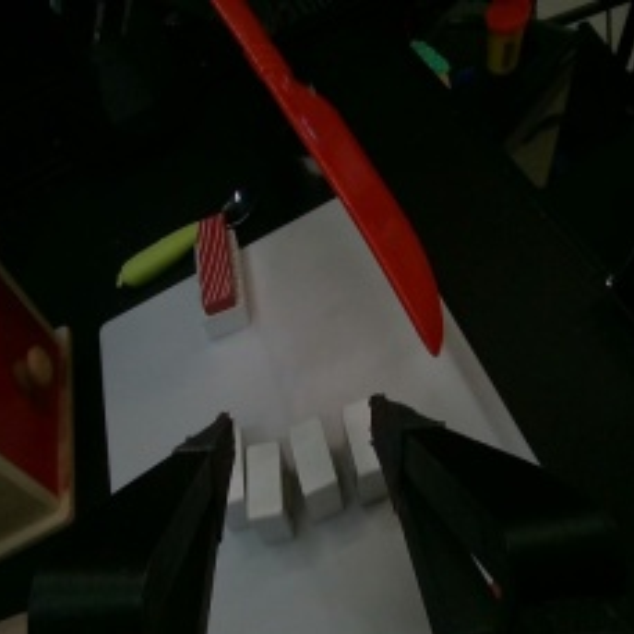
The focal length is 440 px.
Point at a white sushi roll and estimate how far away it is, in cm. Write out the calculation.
Location: (311, 477)
Edges: (297, 475), (334, 464)
Size in the image = √((334 - 297)² + (475 - 464)²) = 39 px
True size ≈ 2.2 cm
Depth = focal length × true size / size in the image = 440 × 2.2 / 39 = 24.8 cm
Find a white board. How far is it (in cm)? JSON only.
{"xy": [328, 388], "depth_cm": 32.2}
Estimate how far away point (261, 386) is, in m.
0.333
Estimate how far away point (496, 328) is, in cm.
31.8
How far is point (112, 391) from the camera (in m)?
0.359
